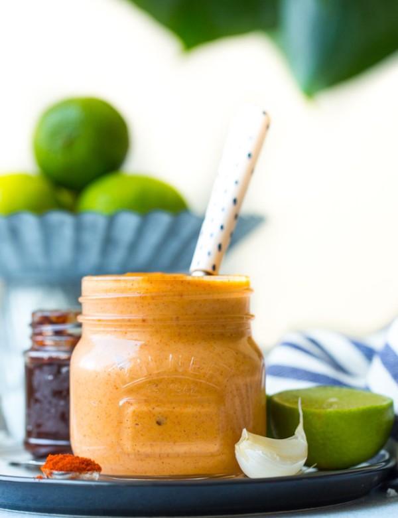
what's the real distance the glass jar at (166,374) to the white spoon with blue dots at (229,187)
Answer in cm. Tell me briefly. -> About 10.1 cm apart.
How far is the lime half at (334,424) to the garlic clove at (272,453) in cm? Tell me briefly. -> Estimated: 3.8 cm.
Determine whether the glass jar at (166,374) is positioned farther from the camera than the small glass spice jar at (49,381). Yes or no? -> No.
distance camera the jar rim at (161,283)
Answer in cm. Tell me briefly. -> Around 45.8 cm.
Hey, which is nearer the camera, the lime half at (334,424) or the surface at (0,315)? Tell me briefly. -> That's the lime half at (334,424).
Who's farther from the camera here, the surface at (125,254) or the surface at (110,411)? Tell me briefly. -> the surface at (125,254)
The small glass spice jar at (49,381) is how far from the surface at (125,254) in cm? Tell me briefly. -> Around 8.1 cm.
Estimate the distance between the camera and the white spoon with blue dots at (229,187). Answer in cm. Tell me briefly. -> Roughly 50.5 cm from the viewpoint.
